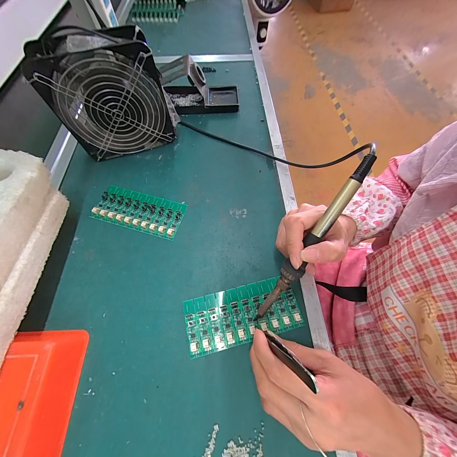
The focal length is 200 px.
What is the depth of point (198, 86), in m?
0.362
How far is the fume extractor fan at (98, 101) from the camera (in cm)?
30.1
